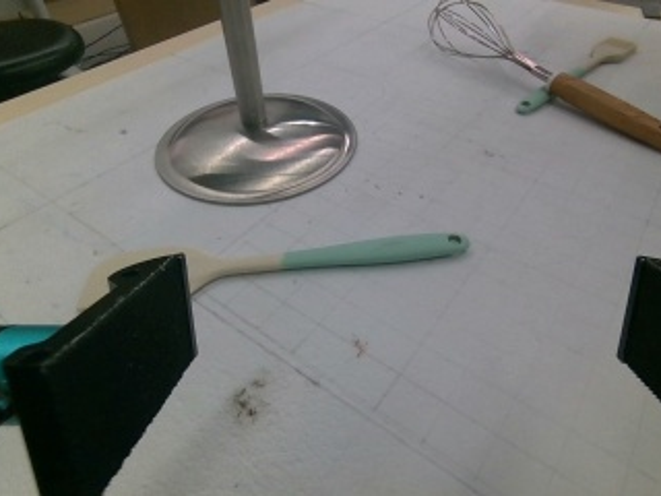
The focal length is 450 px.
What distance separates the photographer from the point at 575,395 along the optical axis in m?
0.19

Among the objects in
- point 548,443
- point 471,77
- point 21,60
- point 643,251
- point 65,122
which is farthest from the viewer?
point 21,60

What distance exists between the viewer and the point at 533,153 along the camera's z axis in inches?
12.59

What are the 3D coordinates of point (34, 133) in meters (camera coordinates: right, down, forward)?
(-0.233, -0.090, 0.368)

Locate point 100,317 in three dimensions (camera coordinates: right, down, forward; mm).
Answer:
(-35, 11, 70)

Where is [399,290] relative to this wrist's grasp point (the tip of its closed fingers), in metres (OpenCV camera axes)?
(0.019, 0.015, 0.124)

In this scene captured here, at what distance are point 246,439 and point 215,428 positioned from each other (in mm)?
14

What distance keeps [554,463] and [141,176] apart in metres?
0.30

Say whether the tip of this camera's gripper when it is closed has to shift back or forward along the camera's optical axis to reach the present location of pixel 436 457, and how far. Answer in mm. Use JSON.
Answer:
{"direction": "forward", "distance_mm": 64}

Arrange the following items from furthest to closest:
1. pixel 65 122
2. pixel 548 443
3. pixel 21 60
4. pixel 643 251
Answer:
pixel 21 60, pixel 65 122, pixel 643 251, pixel 548 443

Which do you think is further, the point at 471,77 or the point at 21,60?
the point at 21,60

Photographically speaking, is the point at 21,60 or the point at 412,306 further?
the point at 21,60

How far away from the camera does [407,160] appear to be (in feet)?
1.05

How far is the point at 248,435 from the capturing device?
18.8cm

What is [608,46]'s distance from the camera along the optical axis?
0.45 meters

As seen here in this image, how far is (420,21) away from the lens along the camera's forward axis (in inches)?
20.33

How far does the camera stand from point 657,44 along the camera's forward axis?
17.84 inches

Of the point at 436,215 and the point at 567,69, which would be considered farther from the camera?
the point at 567,69

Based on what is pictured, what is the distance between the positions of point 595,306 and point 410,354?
102 millimetres

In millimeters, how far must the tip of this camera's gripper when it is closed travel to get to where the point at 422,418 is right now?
102

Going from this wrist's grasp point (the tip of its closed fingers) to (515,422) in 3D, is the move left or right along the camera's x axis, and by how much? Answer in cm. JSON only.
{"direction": "right", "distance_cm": 6.1}

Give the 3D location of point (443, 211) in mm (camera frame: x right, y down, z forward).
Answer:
(71, -23, 279)

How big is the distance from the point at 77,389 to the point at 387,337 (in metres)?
0.17

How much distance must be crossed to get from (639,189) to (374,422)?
0.24m

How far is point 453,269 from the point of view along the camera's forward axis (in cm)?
24.6

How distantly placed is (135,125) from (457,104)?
26.6cm

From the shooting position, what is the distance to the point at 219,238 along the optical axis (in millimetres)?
272
